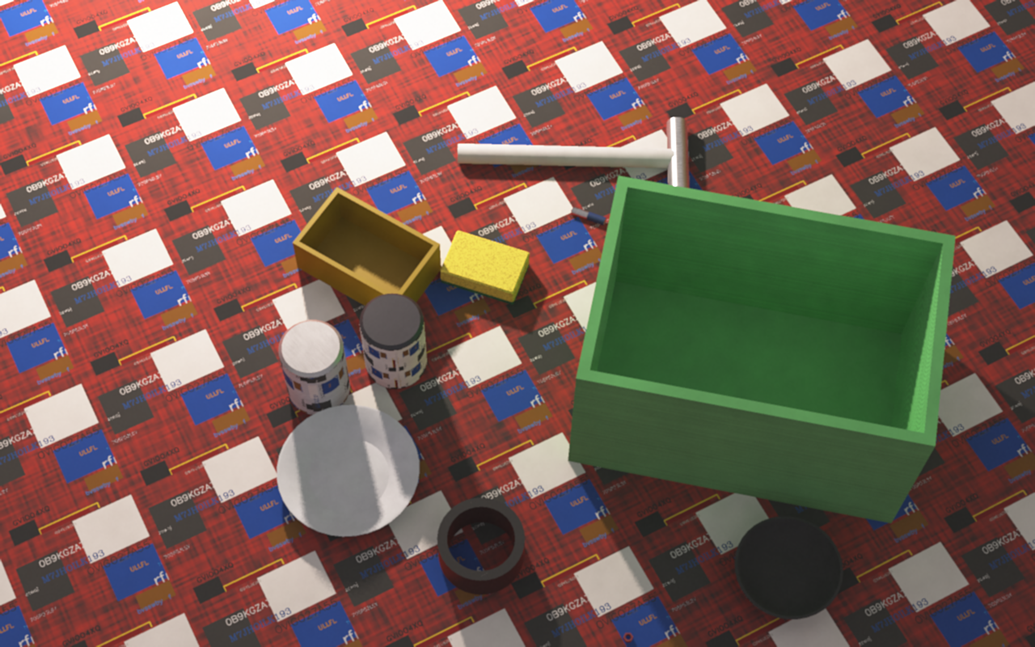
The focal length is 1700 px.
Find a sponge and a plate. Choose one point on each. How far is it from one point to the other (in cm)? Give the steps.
Sponge: pixel (484, 267), depth ≈ 207.5 cm
Plate: pixel (348, 470), depth ≈ 197.6 cm
Gap across the image ≈ 28.7 cm
Depth gap = 207.5 − 197.6 = 9.9 cm
Straight-line distance = √(gap across the image² + depth gap²) = √(28.7² + 9.9²) = 30.4 cm
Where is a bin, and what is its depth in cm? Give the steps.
Position in the image: (365, 251)
Edge pixels: (308, 222), (426, 288)
Apparent size = √((426 − 308)² + (288 − 222)²) = 135 px
Real size ≈ 16.5 cm
Depth = focal length × real size / apparent size = 1700 × 16.5 / 135 = 207.8 cm
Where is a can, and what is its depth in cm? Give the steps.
Position in the image: (393, 340)
Edge pixels: (362, 343), (425, 338)
Apparent size = √((425 − 362)² + (343 − 338)²) = 63 px
Real size ≈ 7.1 cm
Depth = focal length × real size / apparent size = 1700 × 7.1 / 63 = 191.6 cm
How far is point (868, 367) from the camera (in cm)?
204.9
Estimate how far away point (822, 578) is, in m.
1.915
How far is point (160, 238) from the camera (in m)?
2.124
